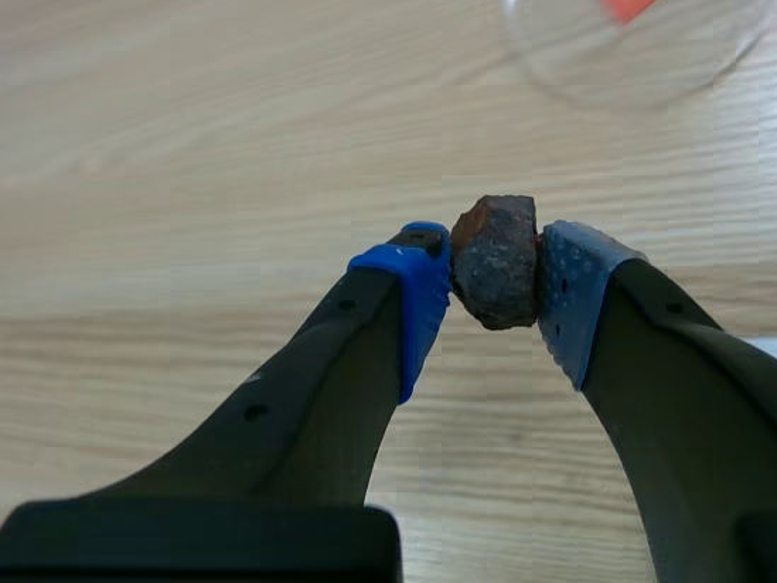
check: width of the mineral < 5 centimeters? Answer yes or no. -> Yes
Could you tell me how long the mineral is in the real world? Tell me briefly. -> I'd put the mineral at 3.4 centimeters.
